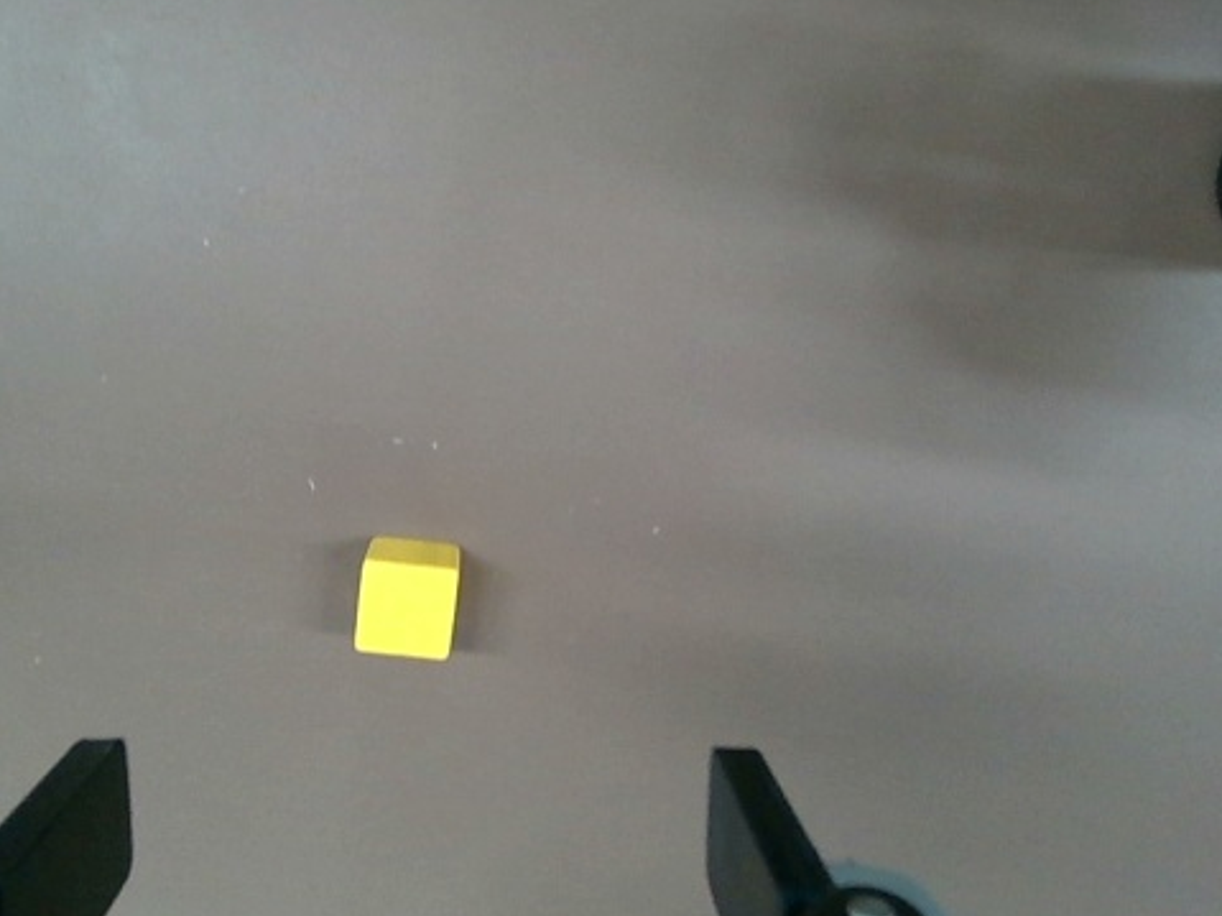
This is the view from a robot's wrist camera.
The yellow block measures 4.8 cm across.
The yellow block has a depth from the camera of 50.0 cm.
